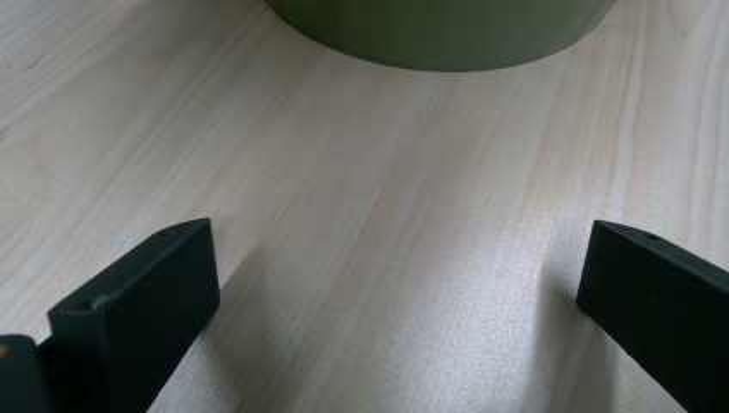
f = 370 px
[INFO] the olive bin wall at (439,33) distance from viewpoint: 4.7 in
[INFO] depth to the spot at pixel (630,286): 2.8 in
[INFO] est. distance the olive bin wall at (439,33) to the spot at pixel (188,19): 3.9 in
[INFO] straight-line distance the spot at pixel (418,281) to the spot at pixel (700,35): 5.9 in
